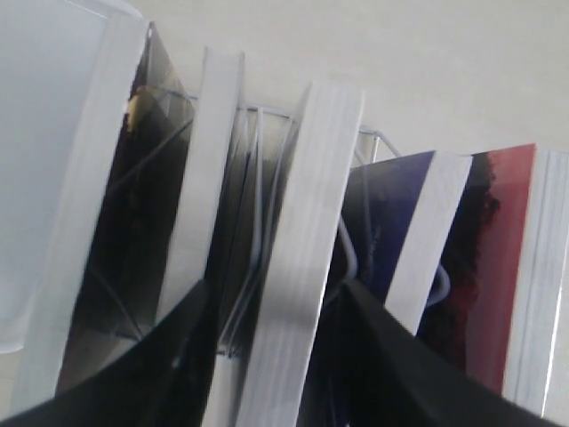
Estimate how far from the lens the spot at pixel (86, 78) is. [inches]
12.6 inches
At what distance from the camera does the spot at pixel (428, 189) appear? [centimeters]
13.3 centimeters
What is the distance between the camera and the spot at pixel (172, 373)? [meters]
0.073 meters
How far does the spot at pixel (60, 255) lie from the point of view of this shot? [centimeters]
11.8 centimeters
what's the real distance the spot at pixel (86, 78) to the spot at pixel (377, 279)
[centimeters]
27.1 centimeters
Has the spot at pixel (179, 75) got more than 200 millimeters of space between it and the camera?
Yes
